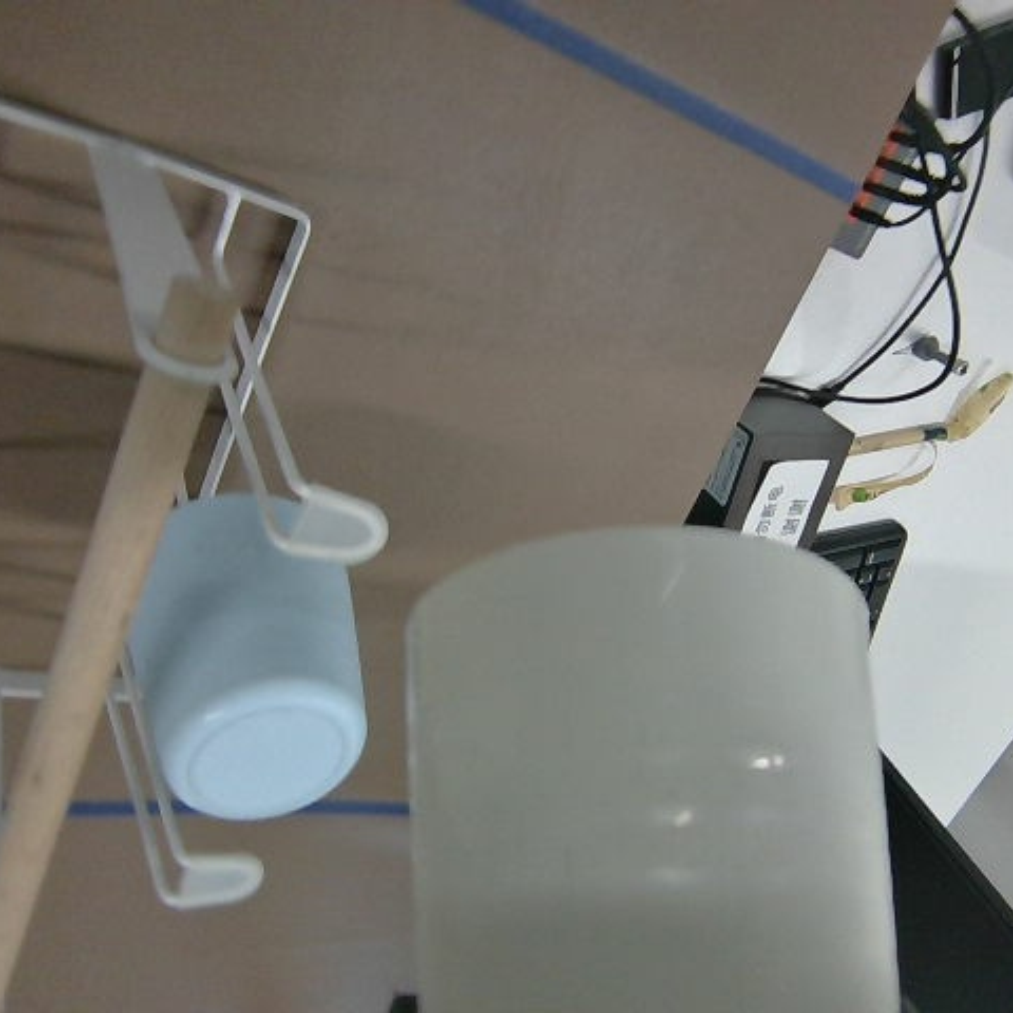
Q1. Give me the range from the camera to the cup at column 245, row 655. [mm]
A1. It's about 268 mm away.

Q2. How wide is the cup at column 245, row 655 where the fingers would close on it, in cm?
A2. That'd be about 6 cm.

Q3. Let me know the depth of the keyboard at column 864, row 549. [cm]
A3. 75 cm, roughly.

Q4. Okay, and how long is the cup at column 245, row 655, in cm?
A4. Best guess, 10 cm.

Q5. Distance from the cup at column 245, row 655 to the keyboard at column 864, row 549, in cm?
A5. Straight line: 58 cm.

